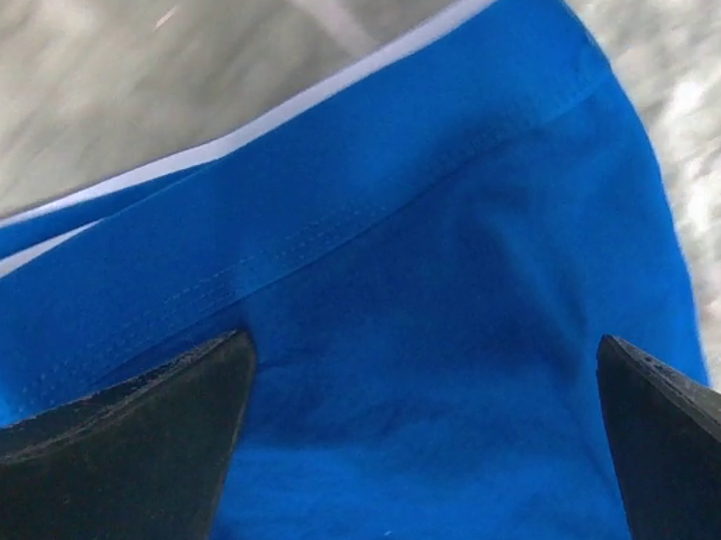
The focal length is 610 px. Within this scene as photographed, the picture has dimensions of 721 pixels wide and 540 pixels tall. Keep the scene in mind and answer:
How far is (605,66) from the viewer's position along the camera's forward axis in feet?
0.49

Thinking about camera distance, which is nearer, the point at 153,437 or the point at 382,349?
the point at 153,437

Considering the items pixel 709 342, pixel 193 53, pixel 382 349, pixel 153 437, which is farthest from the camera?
pixel 709 342

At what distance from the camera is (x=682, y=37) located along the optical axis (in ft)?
0.51

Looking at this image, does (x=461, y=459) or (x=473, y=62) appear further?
(x=461, y=459)

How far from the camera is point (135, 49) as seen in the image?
0.451 feet

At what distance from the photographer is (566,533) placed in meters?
0.18

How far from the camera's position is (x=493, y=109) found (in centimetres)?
14.6

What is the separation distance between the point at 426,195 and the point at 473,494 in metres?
0.09

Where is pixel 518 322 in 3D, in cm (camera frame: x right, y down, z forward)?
(4.4, 1.4, 16.2)

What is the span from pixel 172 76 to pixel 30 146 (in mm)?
34

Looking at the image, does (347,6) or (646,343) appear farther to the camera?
(646,343)

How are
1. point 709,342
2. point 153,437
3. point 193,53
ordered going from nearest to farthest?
point 153,437, point 193,53, point 709,342

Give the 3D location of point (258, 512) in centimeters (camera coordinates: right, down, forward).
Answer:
(-2.6, 6.4, 16.4)

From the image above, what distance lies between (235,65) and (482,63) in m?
0.06

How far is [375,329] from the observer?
15.8cm

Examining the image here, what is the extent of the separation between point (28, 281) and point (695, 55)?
0.573 feet

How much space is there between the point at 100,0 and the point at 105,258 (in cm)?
5.4

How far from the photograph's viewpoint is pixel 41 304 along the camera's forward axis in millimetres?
140

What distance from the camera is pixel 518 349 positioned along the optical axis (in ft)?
0.54

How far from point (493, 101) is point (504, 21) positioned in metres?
0.02

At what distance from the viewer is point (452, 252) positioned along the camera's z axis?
0.509 feet

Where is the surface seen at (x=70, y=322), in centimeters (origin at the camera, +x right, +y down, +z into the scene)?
(-6.3, 1.2, 14.1)
